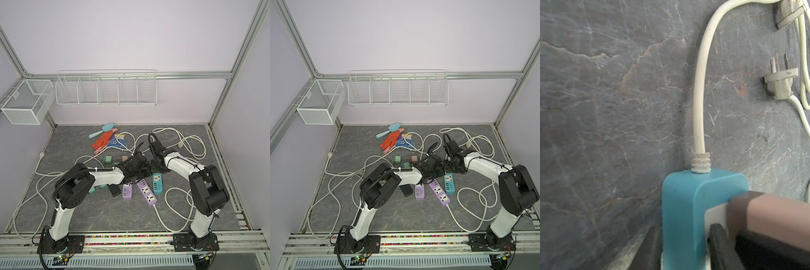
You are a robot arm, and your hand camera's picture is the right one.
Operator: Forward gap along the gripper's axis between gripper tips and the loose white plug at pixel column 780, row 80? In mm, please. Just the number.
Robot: 128
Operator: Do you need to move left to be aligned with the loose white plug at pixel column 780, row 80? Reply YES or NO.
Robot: NO.
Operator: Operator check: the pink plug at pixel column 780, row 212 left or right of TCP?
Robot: right
